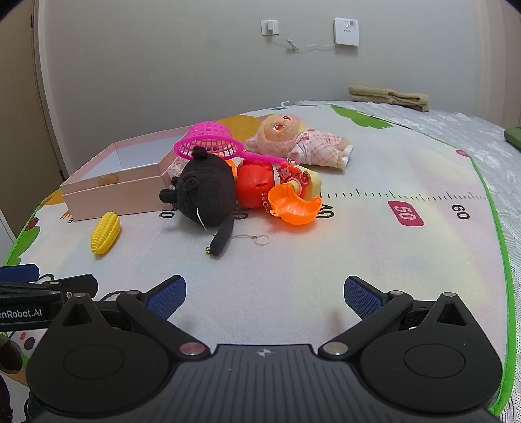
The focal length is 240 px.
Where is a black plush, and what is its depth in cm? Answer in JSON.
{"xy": [207, 192], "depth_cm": 23.9}
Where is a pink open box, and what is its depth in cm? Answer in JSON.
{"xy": [117, 192], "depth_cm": 28.9}
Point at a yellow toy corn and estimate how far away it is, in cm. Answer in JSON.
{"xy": [105, 233], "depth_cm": 24.3}
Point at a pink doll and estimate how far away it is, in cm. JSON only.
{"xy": [303, 140], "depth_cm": 35.9}
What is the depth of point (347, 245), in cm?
22.7
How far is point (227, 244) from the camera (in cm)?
24.6
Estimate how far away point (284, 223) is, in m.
0.27
